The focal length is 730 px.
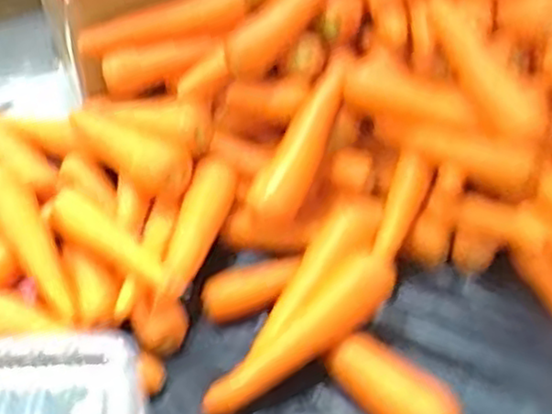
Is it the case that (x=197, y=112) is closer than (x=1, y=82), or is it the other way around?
(x=197, y=112)

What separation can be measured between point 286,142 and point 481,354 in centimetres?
27.2

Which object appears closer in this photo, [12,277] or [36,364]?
[36,364]

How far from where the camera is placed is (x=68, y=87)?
967 millimetres

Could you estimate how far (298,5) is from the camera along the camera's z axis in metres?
0.760

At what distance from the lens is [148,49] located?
2.599ft

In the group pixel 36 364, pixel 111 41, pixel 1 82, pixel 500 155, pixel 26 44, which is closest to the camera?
pixel 36 364

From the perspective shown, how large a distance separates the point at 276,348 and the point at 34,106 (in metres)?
0.559

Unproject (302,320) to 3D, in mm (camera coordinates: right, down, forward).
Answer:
(22, 96, 620)

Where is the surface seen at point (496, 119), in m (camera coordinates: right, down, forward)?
(0.203, -0.081, 0.680)

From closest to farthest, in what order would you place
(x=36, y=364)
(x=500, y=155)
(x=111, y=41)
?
(x=36, y=364), (x=500, y=155), (x=111, y=41)

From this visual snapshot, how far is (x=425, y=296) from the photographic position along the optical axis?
70.4 centimetres

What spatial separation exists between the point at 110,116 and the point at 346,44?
0.269 metres

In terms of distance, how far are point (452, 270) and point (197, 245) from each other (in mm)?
256

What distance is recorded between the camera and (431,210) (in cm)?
72.5

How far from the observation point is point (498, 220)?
68.3cm

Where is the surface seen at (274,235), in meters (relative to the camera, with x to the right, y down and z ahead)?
(-0.002, 0.029, 0.728)

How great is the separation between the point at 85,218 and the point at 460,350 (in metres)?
0.369

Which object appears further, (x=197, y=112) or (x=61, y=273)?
(x=197, y=112)

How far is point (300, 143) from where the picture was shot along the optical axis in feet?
2.407

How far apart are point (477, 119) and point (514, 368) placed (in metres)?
0.229

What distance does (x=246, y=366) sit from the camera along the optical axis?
0.605 m

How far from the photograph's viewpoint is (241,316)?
676 mm
